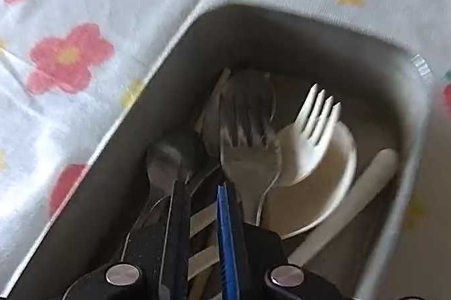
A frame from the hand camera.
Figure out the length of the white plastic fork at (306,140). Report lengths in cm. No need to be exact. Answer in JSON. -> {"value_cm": 4}
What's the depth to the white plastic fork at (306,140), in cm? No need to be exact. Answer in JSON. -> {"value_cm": 18}
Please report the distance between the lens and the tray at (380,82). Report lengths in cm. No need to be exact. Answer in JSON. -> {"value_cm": 19}
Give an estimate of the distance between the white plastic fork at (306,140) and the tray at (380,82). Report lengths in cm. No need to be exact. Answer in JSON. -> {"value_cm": 5}
